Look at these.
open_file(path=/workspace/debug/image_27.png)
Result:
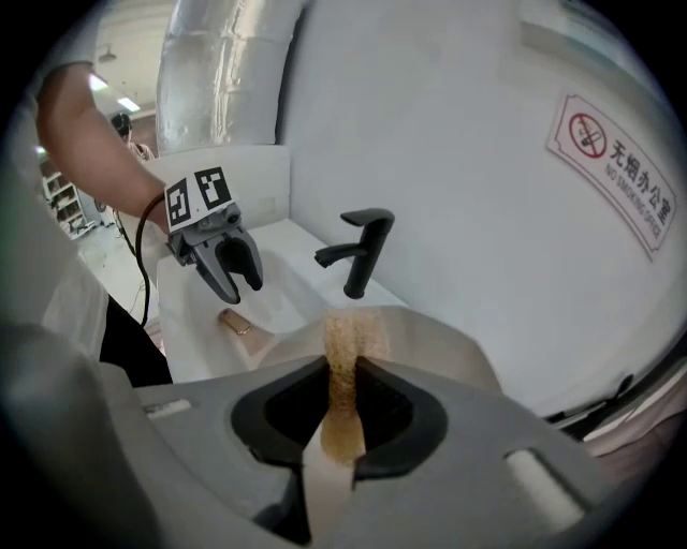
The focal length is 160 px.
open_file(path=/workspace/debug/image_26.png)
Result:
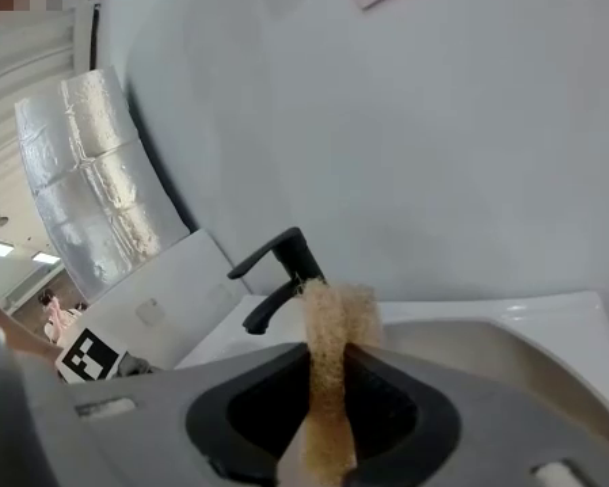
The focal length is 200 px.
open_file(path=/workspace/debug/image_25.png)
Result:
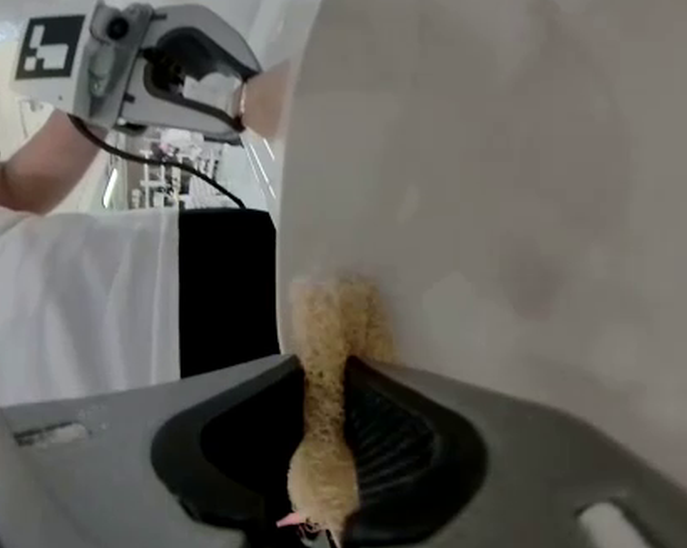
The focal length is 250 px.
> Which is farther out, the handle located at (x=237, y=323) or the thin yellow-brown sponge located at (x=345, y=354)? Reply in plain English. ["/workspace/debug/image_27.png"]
The handle lies farther out.
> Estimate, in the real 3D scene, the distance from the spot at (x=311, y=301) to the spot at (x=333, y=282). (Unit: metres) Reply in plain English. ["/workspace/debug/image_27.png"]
About 0.064 meters apart.
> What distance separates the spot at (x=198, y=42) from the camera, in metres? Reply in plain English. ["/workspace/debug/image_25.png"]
Around 0.117 meters.
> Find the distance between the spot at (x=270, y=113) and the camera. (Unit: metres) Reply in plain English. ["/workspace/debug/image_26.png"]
That's 0.271 meters.
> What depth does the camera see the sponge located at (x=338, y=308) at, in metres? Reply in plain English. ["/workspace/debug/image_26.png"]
Maybe 0.102 meters.
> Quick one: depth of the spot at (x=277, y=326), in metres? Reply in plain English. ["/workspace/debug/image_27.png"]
0.358 meters, roughly.
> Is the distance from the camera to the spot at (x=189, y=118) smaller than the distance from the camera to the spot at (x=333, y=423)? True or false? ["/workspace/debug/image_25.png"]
False
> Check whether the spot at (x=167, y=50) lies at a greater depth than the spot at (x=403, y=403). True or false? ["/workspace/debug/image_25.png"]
True
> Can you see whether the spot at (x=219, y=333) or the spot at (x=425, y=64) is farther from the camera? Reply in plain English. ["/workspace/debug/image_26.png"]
The spot at (x=219, y=333) is deeper.
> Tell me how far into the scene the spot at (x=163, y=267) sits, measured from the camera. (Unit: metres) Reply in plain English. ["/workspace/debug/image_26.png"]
Around 0.504 meters.
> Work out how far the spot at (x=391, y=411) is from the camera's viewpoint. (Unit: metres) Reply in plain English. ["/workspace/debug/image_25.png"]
0.080 meters.
